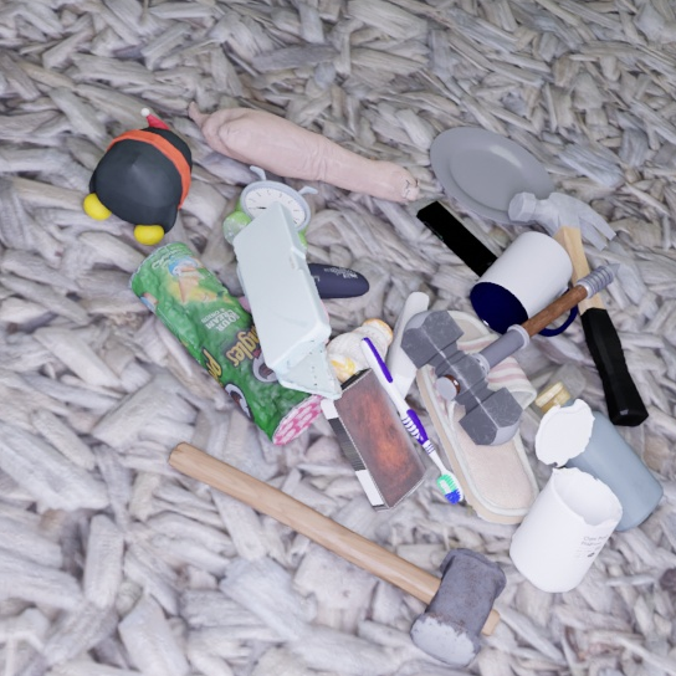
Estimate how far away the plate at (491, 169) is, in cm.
147.6
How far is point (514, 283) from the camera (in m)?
1.254
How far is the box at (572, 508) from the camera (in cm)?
108.0
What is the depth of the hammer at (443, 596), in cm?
102.3
